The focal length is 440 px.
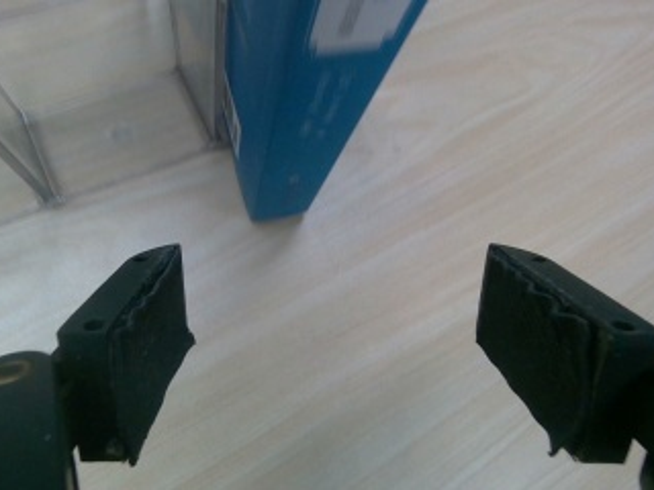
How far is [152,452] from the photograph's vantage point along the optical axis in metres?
0.171

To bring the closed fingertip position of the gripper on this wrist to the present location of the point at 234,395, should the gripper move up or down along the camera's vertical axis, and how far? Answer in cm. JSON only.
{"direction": "down", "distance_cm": 5.8}

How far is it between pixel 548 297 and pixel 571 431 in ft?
0.072

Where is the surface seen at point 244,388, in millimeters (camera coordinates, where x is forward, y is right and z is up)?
(188, -36, -62)

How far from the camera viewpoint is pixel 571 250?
0.254 m

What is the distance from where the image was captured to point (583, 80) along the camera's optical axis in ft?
0.957

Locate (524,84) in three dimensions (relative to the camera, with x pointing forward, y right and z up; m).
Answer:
(0.278, 0.118, 0.097)

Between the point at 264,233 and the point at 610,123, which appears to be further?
the point at 610,123

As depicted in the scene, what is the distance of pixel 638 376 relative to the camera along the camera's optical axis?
70 millimetres

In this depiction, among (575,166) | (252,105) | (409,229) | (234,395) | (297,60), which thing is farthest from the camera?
(575,166)

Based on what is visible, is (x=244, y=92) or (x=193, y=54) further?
(x=193, y=54)

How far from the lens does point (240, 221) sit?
0.678 ft

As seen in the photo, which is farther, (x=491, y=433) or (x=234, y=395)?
(x=491, y=433)

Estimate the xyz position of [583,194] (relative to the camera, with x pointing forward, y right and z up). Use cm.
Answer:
(26.7, 14.6, 2.9)

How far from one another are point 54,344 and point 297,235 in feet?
0.377

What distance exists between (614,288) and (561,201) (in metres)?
0.055

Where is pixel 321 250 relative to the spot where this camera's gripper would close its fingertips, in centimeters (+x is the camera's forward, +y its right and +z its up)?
(10.1, -0.3, 0.4)

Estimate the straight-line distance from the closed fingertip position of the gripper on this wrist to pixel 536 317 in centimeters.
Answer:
4.8

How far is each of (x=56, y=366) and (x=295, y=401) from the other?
141 mm

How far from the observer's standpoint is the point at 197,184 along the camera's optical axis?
0.206 metres

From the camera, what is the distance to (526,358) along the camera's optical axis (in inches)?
3.40

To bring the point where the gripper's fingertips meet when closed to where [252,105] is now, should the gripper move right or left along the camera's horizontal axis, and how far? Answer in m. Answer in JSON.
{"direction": "left", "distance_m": 0.025}

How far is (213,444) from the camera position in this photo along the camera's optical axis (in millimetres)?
179

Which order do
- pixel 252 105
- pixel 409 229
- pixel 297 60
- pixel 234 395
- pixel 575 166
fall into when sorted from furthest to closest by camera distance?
pixel 575 166 → pixel 409 229 → pixel 234 395 → pixel 252 105 → pixel 297 60

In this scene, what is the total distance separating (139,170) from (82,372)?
0.156 m

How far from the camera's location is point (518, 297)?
8.8 centimetres

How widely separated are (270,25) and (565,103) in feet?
0.774
